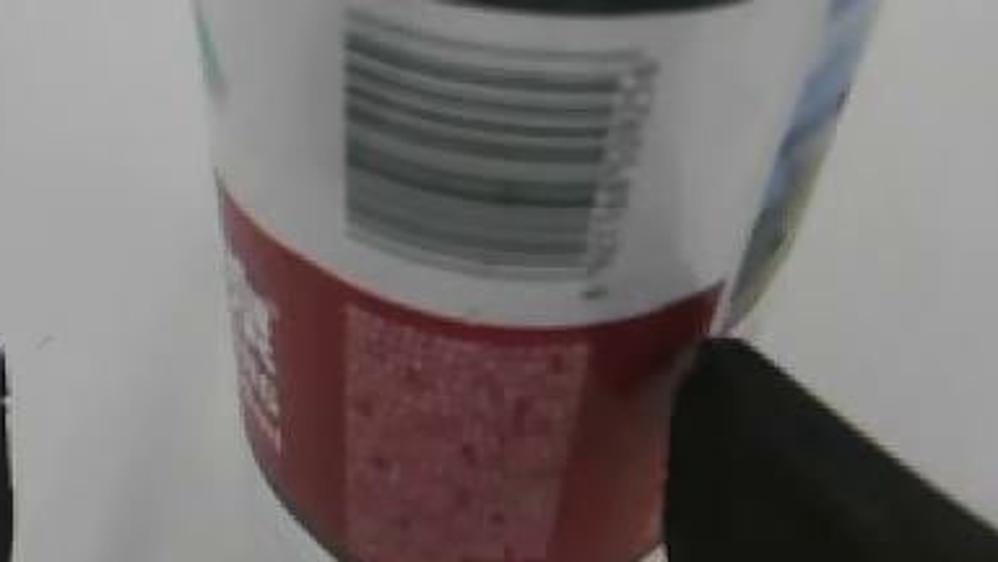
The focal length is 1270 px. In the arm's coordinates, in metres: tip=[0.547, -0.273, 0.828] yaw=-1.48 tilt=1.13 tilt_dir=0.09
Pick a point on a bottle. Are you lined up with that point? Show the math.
Bottle: pixel (541, 180)
Where the gripper would land if it went straight down: (331, 387)
Error right in the image ≈ 0.016 m
Error up in the image ≈ 0.001 m
Image right, in the arm's axes = (cos(yaw), sin(yaw)) = (cos(-1.48), sin(-1.48)) = (0.091, -0.996)
Image up, in the arm's axes = (-sin(yaw), cos(yaw)) = (0.996, 0.091)
Move = error right * image right + error up * image up = 0.016 * (0.091, -0.996) + 0.001 * (0.996, 0.091) = (0.002, -0.016) m
New position = tip + move = (0.547, -0.273) + (0.002, -0.016) = (0.549, -0.289) m
Length of the move = sqrt(0.002^2 + (-0.016)^2) = 0.016 m
Lined up (within 0.02 m)? 0.016 < 0.02, so yes
